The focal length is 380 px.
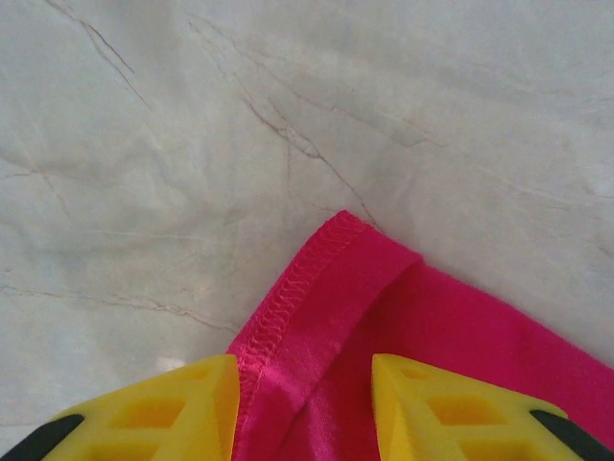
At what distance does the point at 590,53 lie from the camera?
9.0 centimetres

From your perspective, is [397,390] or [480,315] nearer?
[397,390]

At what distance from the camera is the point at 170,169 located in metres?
0.103

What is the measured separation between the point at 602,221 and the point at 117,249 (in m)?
0.136

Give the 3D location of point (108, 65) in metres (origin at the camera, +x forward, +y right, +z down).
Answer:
(0.096, -0.050, -0.043)

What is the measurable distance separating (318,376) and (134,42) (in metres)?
0.098

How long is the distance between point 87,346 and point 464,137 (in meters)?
0.128

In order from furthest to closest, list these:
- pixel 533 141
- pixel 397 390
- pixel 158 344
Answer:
pixel 158 344, pixel 533 141, pixel 397 390

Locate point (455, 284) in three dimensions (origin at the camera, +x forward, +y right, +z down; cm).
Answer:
(10.5, 4.3, 1.5)

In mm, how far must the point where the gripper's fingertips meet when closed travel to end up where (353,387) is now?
19

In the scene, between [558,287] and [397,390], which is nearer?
[397,390]

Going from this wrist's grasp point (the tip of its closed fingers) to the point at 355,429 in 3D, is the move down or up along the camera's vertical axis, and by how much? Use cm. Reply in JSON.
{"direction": "down", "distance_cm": 2.1}

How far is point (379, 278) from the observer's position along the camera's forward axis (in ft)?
0.325

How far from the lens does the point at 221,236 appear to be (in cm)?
10.7

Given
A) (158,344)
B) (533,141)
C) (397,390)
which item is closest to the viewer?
(397,390)

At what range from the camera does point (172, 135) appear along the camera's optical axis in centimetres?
10.0

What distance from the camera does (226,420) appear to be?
0.268 feet

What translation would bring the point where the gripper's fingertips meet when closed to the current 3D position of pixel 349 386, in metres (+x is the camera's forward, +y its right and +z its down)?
(0.011, 0.013, 0.008)

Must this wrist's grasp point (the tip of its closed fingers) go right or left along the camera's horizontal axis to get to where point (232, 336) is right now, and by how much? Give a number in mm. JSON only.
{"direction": "left", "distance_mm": 22}

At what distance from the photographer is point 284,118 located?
9.8 cm

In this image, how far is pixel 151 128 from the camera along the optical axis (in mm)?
100

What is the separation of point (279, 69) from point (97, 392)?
0.117 metres

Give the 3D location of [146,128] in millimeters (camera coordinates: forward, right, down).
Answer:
(100, -41, -28)

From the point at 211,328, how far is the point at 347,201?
0.187 feet

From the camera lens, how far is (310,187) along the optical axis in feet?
0.336

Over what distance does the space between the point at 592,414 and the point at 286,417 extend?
8.7 centimetres
